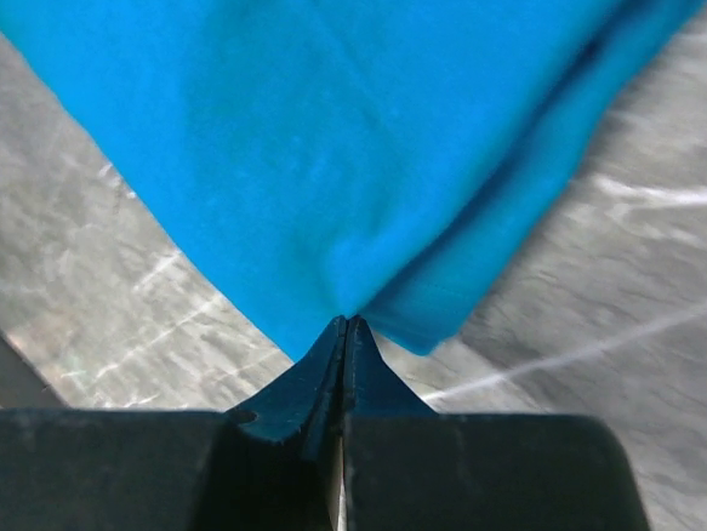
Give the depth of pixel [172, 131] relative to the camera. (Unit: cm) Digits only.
15.7
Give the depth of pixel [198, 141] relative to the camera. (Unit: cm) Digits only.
15.3
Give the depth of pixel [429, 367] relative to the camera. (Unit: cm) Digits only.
17.0
